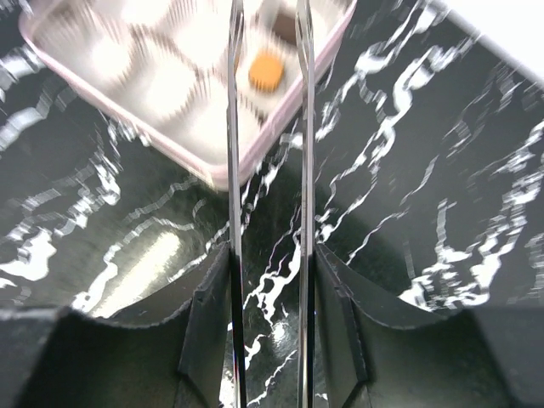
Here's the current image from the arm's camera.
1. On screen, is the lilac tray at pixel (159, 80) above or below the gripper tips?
Above.
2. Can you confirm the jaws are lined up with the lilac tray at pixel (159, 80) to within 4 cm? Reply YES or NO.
NO.
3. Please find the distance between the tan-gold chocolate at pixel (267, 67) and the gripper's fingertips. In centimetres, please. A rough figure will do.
18 cm.
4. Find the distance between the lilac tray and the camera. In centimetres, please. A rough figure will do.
25 cm.
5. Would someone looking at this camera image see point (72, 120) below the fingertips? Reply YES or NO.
NO.
